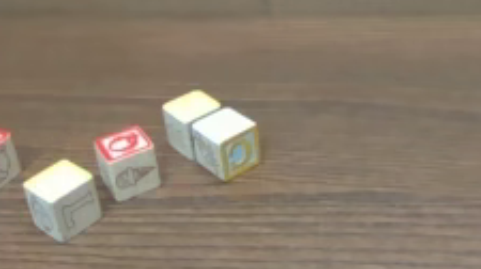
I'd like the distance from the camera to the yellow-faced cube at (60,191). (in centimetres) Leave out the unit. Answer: 39.0
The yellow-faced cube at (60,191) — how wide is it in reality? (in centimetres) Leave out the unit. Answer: 3.9
